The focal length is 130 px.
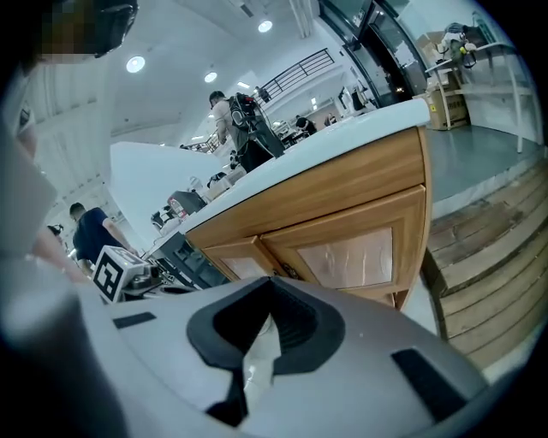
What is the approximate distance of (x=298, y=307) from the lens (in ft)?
0.227

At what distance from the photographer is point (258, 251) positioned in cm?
28.3

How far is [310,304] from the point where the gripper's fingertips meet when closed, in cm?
5.2

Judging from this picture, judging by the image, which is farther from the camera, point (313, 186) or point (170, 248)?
point (170, 248)

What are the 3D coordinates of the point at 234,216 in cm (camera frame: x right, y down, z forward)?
(-7.9, -0.1, 25.7)

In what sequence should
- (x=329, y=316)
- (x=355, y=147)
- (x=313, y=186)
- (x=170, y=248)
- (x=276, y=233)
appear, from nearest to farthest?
(x=329, y=316) < (x=355, y=147) < (x=313, y=186) < (x=276, y=233) < (x=170, y=248)

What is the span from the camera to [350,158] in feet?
0.435

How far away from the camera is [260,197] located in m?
0.208

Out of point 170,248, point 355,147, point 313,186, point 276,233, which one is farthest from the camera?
point 170,248

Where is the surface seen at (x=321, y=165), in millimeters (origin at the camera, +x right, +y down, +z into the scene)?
(60, -63, 150)

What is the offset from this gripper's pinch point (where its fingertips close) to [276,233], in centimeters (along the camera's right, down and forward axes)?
(1.3, -2.0, 13.5)

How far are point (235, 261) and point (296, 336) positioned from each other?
330 mm

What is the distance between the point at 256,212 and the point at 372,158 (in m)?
0.192

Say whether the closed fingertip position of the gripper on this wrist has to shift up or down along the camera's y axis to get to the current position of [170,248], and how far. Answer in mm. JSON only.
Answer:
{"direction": "down", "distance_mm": 156}

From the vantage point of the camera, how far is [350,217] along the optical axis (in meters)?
0.173

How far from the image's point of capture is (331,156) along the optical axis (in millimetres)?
139

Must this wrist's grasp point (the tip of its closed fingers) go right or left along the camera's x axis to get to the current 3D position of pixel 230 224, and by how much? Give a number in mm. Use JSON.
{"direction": "left", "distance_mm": 86}

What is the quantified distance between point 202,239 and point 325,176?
1.254ft

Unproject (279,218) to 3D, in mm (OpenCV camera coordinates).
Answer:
(11, 3, 220)

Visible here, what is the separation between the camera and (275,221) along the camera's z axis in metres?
0.227

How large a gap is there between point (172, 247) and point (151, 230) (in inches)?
90.22

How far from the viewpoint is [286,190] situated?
18.6 centimetres

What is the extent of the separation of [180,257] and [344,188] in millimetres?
999

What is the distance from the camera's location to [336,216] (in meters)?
0.180

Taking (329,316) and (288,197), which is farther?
(288,197)

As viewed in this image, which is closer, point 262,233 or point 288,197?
point 288,197

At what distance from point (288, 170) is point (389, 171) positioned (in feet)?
0.421
